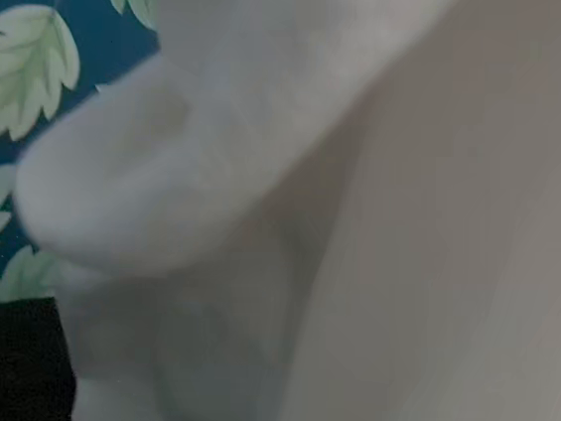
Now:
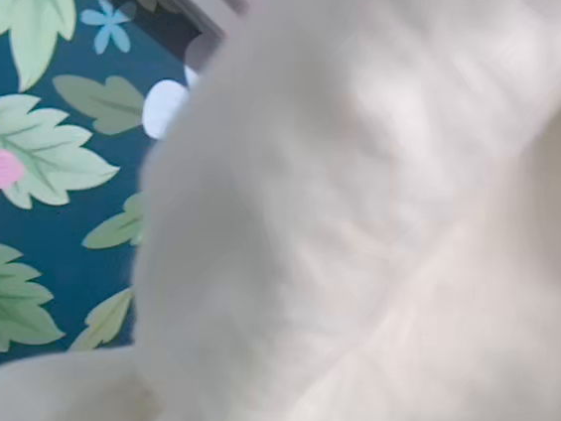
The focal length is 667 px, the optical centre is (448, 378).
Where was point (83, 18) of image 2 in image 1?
out of view
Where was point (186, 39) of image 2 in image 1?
out of view
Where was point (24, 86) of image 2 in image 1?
out of view
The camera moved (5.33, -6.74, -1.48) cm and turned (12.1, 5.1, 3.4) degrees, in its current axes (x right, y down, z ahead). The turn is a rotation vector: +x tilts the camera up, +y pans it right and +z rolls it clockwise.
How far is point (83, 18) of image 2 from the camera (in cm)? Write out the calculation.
In image 1: out of view, so can't triangulate
Estimated depth ≈ 31.1 cm
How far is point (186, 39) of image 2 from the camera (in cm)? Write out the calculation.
In image 1: out of view, so can't triangulate
Estimated depth ≈ 36.1 cm
